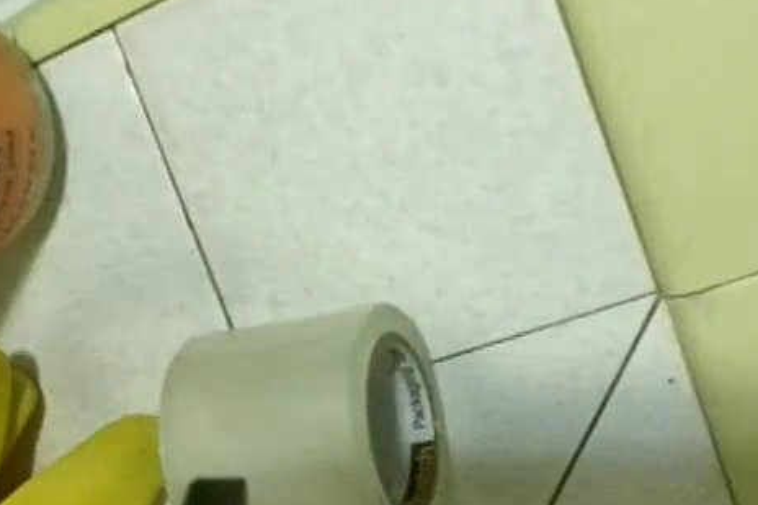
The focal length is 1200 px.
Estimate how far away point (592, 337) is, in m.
0.285
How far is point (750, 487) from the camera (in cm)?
27.6
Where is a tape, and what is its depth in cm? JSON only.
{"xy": [298, 397], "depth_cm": 26.0}
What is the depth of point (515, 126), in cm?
27.8
